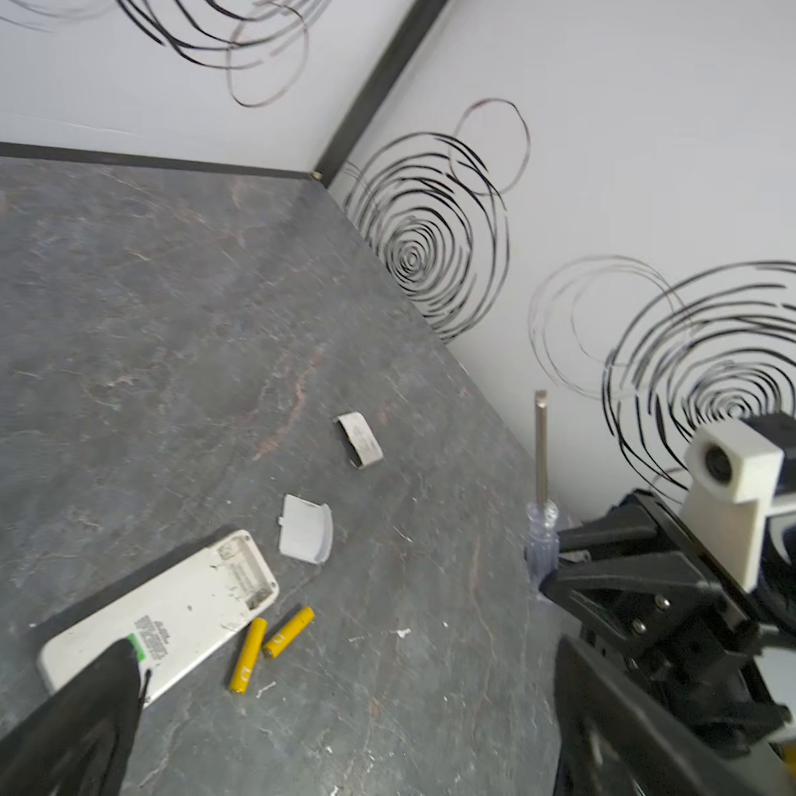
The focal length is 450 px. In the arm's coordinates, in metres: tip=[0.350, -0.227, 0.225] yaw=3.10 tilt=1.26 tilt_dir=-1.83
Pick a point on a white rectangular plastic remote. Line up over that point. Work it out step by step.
White rectangular plastic remote: at (198, 603)
Going straight down, the gripper lands at: (102, 764)
Offset right in the picture ~ 0.028 m
Offset up in the picture ~ 0.076 m
Picture right, in the arm's axes = (cos(yaw), sin(yaw)) = (cos(3.10), sin(3.10)) = (-0.999, 0.042)
Picture up, in the arm's axes = (-sin(yaw), cos(yaw)) = (-0.042, -0.999)
Move = offset right * picture right + offset up * picture up = 0.028 * (-0.999, 0.042) + 0.076 * (-0.042, -0.999) = (-0.031, -0.075) m
Target = tip + move = (0.350, -0.227) + (-0.031, -0.075) = (0.319, -0.302) m
Distance to move = sqrt((-0.031)**2 + (-0.075)**2) = 0.081 m
Lined up before moving (within 0.02 m)? 0.081 >= 0.02, so no
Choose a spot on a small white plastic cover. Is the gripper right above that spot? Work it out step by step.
Small white plastic cover: at (304, 521)
Going straight down, the gripper lands at: (102, 764)
Offset right in the picture ~ 0.107 m
Offset up in the picture ~ 0.159 m
Picture right, in the arm's axes = (cos(yaw), sin(yaw)) = (cos(3.10), sin(3.10)) = (-0.999, 0.042)
Picture up, in the arm's axes = (-sin(yaw), cos(yaw)) = (-0.042, -0.999)
Move = offset right * picture right + offset up * picture up = 0.107 * (-0.999, 0.042) + 0.159 * (-0.042, -0.999) = (-0.114, -0.154) m
Target = tip + move = (0.350, -0.227) + (-0.114, -0.154) = (0.236, -0.381) m
Distance to move = sqrt((-0.114)**2 + (-0.154)**2) = 0.192 m
Lined up (within 0.02 m)? 0.192 >= 0.02, so no
